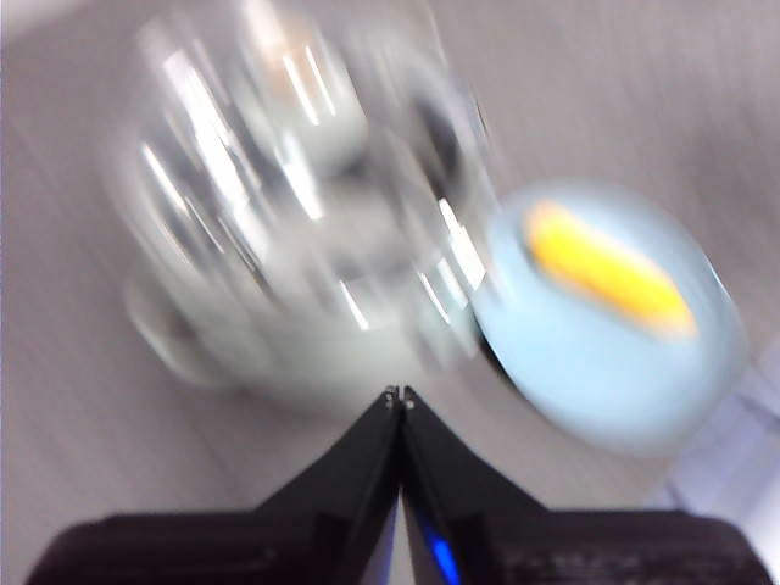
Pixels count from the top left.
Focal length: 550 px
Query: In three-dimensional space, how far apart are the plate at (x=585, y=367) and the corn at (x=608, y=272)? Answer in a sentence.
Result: A straight line from the plate to the corn would be 0.081 m long.
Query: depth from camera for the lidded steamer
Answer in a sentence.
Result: The depth of the lidded steamer is 0.477 m.
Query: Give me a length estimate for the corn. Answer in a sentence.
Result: The physical length of the corn comes to roughly 0.160 m.
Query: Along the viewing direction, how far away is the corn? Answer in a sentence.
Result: The camera sees the corn at a depth of 0.452 m.
